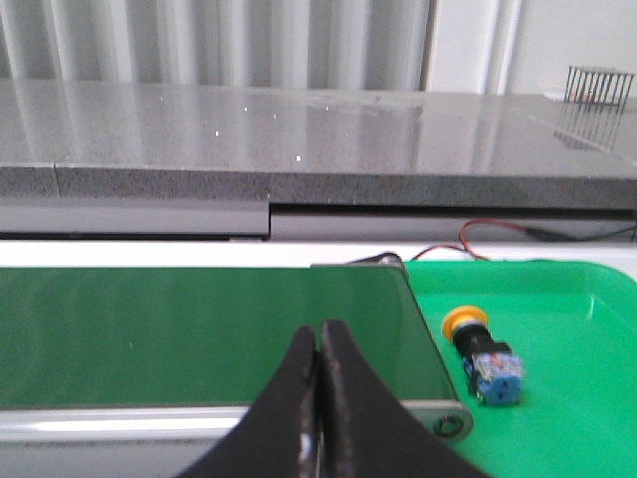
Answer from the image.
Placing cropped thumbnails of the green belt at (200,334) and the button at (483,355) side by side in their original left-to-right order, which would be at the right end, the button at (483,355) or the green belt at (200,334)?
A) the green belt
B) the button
B) the button
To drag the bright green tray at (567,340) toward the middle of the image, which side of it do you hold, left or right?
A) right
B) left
B) left
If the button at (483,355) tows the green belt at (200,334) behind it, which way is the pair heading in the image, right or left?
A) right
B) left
A) right
